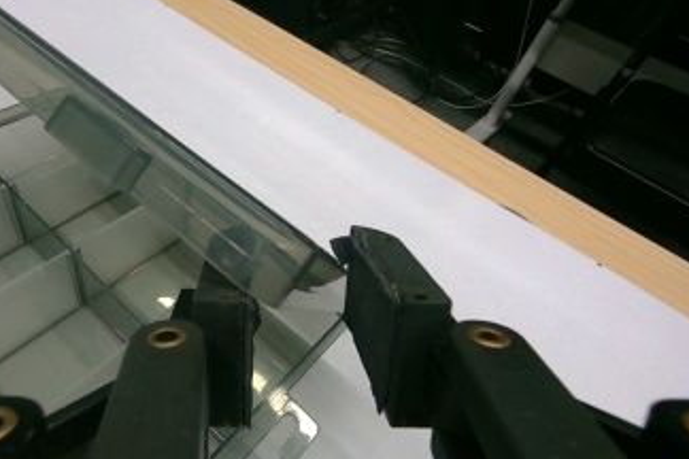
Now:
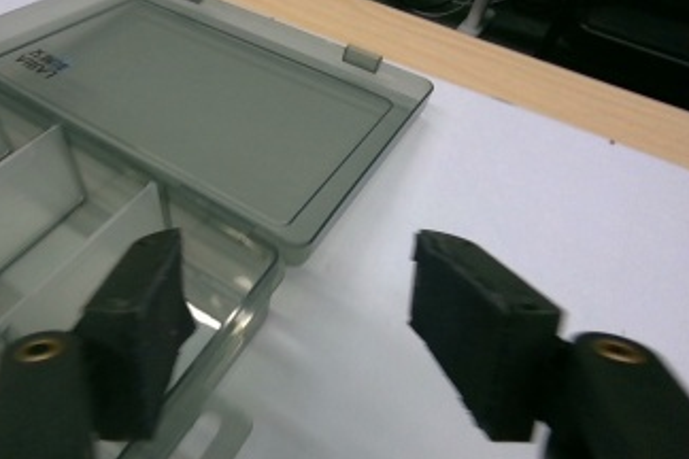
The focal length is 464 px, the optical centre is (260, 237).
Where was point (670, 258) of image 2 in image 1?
[633, 365]
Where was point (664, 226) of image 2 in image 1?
[631, 339]
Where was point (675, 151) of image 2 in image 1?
[649, 279]
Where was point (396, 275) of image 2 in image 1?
hidden
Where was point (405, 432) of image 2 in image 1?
out of view
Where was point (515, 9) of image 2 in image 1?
[530, 114]
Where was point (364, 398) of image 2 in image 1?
[387, 430]
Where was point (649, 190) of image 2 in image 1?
[623, 308]
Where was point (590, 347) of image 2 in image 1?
on the gripper
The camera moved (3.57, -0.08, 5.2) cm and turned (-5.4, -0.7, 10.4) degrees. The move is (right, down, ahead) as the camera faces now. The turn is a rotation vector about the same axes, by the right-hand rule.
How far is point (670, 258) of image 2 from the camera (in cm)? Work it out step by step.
Match in image 1: (633, 365)
Lens distortion: small
Corrected for the turn = (633, 365) rotated by (5.4, 0.7, -10.4) degrees = (650, 251)
Disparity in x = 650 - 670 = -20 px
Pixels from centre = 650 - 260 = 390 px
Depth = (focal length * move right - pixels from centre * move ahead) / disparity = (464 * 3.57 - 390 * 5.2) / (-20) = (1656.48 - 2028) / (-20) = -371.52 / (-20) = 18.6 cm
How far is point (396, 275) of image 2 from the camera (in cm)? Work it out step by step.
Match in image 1: hidden, so can't triangulate
Depth ~ 18.5 cm
